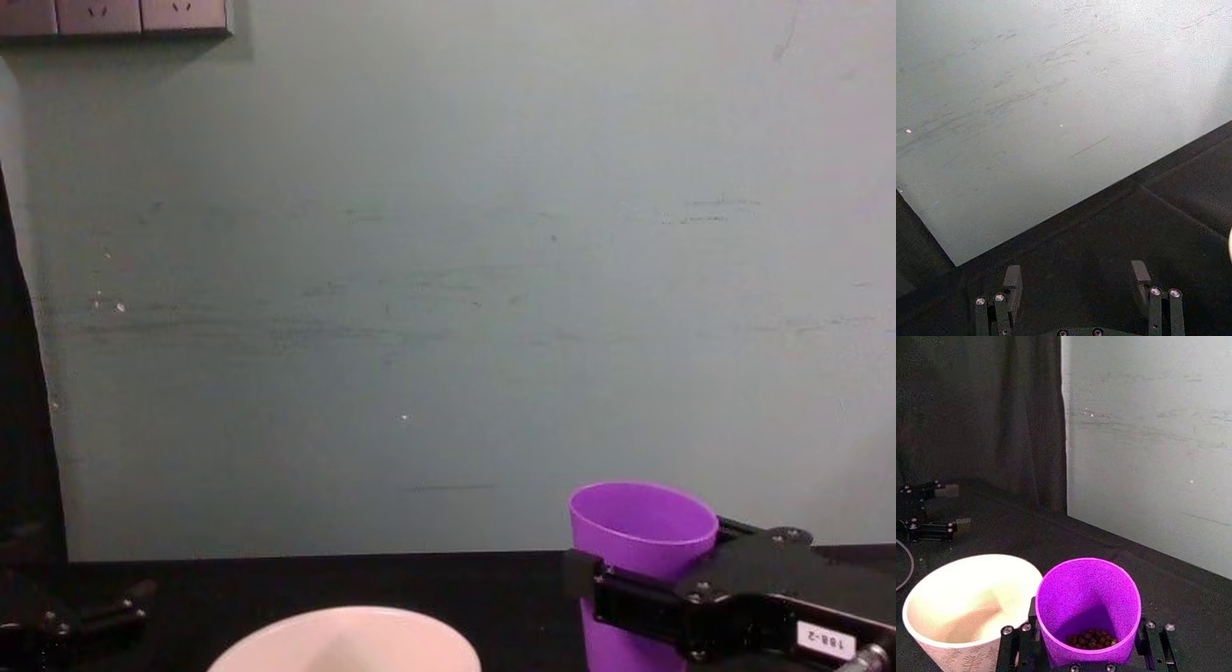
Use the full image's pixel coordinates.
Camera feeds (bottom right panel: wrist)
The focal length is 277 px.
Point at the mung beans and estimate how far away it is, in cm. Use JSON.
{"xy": [1089, 639], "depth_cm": 16.6}
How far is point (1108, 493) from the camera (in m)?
0.883
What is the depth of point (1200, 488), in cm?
68.9
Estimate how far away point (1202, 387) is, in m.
0.619
